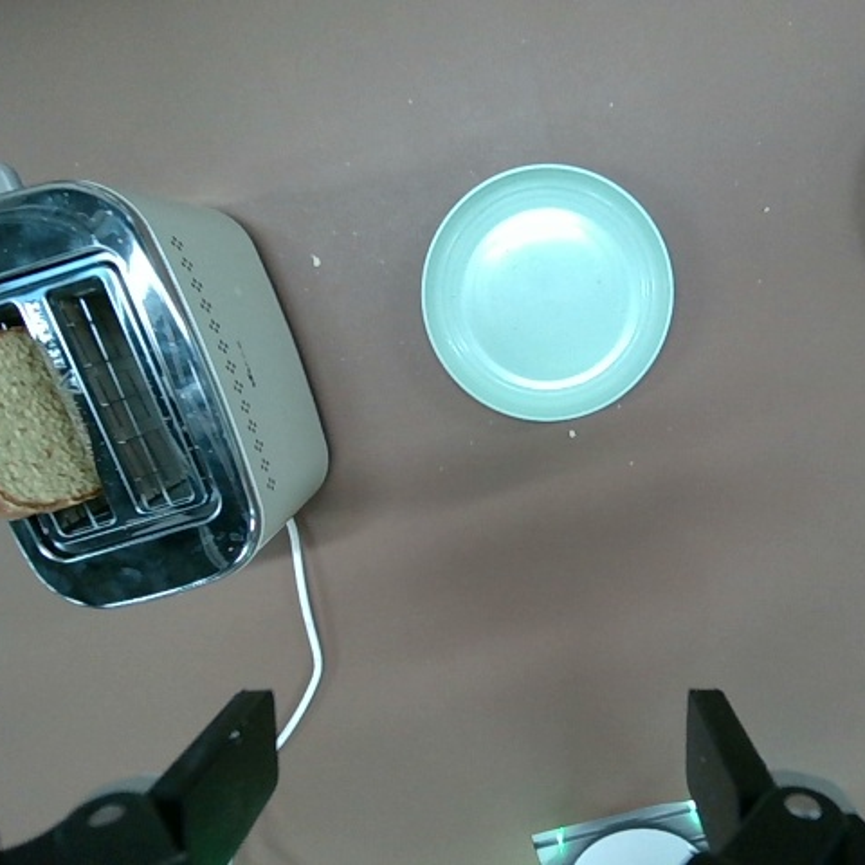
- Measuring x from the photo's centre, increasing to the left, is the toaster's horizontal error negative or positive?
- Positive.
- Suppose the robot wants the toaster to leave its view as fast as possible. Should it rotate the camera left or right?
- Right.
